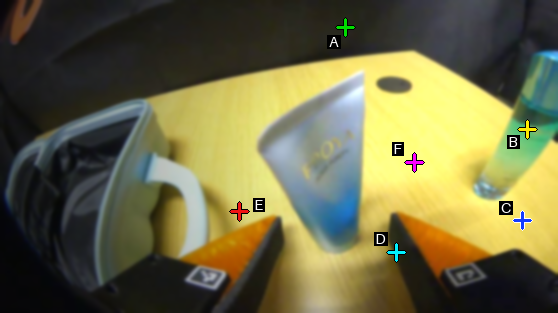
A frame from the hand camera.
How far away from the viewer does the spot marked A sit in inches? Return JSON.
{"value_in": 13}
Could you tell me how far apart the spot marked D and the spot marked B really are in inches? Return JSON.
{"value_in": 5}
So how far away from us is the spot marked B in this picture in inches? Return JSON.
{"value_in": 3}
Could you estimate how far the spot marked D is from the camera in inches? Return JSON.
{"value_in": 5}
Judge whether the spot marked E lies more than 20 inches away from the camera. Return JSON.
{"value": false}
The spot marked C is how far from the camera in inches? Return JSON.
{"value_in": 4}
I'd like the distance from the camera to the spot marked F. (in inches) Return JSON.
{"value_in": 7}
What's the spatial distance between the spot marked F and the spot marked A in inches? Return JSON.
{"value_in": 12}
